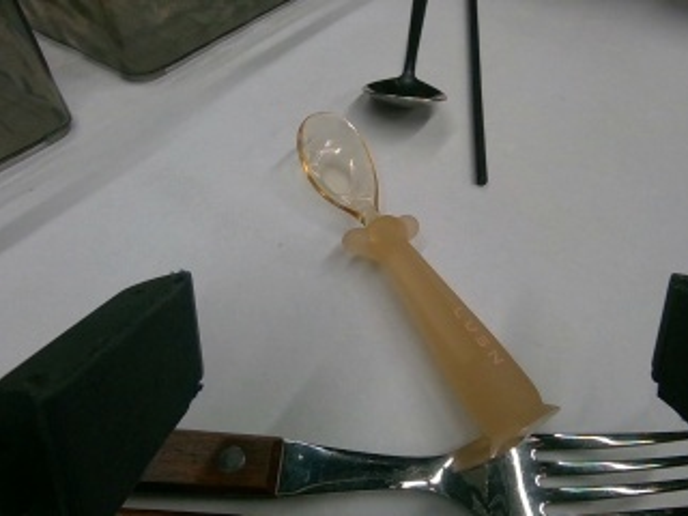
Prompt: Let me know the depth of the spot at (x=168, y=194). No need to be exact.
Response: 0.17 m

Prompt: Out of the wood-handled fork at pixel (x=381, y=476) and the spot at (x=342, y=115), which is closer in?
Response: the wood-handled fork at pixel (x=381, y=476)

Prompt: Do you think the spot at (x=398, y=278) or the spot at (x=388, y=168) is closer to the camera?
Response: the spot at (x=398, y=278)

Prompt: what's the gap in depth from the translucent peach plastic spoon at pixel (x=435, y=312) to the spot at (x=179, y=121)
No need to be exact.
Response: 0.07 m

